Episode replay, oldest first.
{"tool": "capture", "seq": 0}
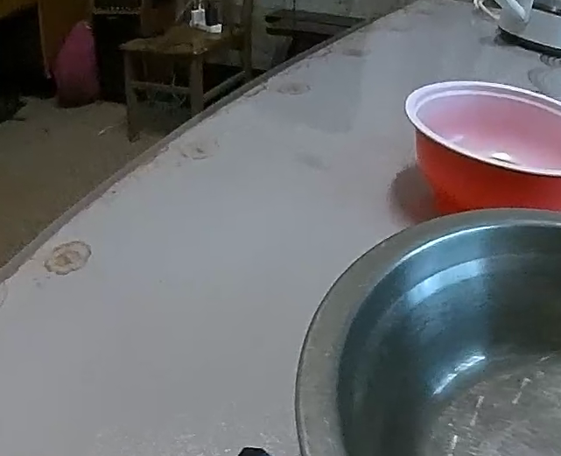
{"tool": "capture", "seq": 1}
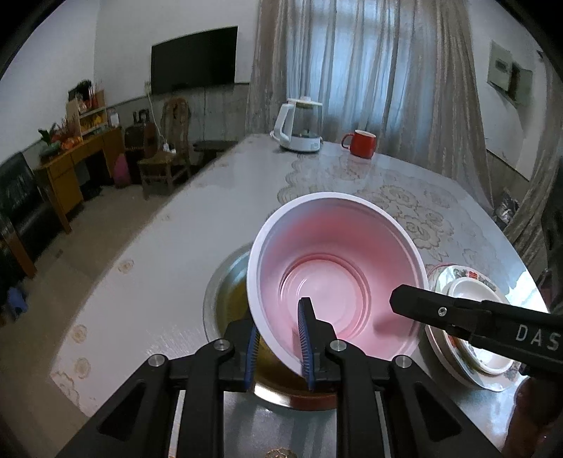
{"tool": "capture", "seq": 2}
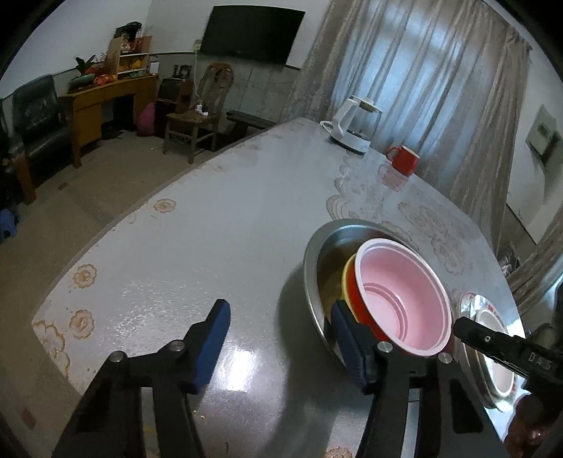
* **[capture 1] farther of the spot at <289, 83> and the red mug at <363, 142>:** The spot at <289, 83>
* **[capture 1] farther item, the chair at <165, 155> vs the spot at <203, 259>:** The chair at <165, 155>
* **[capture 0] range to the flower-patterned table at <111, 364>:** 207 millimeters
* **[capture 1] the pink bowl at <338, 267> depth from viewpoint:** 161 millimeters
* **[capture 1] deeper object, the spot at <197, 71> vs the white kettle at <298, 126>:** The spot at <197, 71>
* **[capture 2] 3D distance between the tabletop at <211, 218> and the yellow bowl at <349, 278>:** 156 millimeters
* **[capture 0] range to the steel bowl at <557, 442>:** 161 millimeters
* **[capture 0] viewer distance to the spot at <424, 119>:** 285 millimeters
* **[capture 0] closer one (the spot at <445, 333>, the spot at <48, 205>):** The spot at <445, 333>
